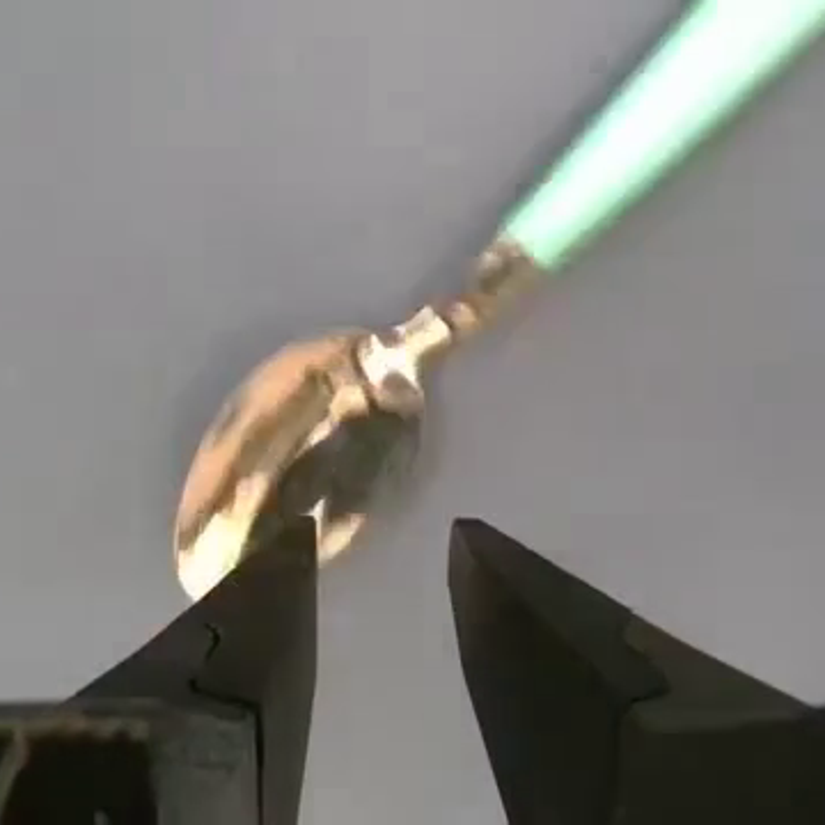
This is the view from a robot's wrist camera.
1. How far would the fingers have to move in a straight line to touch the teal handle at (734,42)?
~10.2cm.
